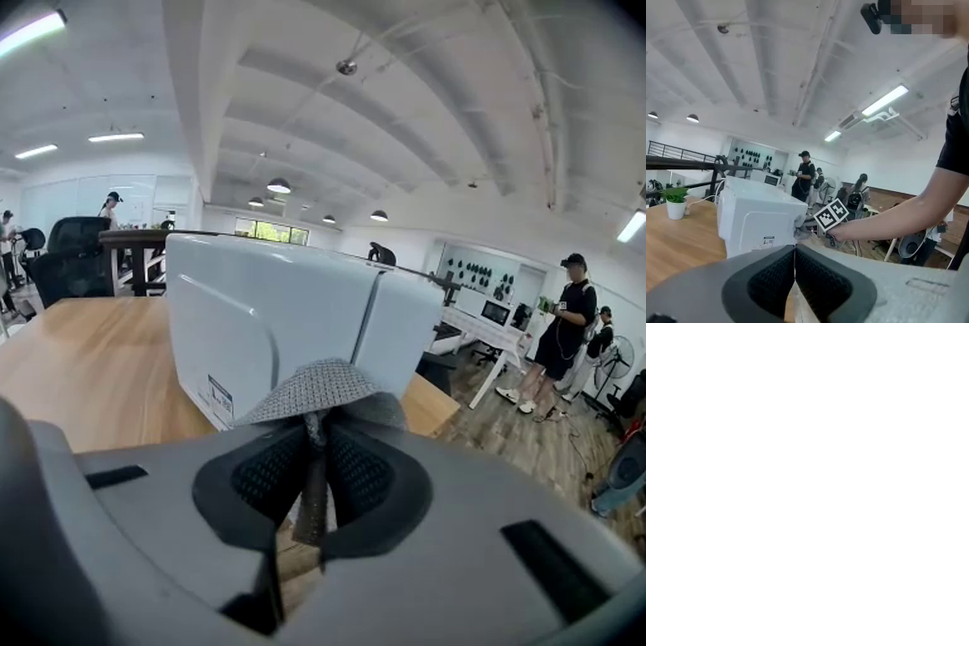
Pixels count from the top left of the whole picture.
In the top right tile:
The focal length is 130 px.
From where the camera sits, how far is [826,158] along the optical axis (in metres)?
5.727

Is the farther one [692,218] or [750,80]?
[750,80]

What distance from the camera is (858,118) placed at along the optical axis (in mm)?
2948

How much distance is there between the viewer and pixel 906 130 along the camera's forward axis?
2924mm

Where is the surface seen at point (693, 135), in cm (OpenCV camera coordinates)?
(-523.5, -140.8, 460.0)

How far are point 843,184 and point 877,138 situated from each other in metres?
2.322

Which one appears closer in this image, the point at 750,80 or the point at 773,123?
the point at 750,80

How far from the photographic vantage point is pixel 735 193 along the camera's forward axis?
38.1 cm

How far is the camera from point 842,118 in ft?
14.335

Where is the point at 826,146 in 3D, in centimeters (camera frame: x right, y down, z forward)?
(83.2, -68.8, 578.1)

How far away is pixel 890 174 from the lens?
3.359 meters

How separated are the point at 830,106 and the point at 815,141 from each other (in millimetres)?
1976

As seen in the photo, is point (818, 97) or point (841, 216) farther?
point (818, 97)

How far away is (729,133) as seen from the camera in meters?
5.050

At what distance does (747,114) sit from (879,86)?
5.066 meters

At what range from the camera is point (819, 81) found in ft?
10.112

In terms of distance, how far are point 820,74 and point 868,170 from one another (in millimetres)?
3328
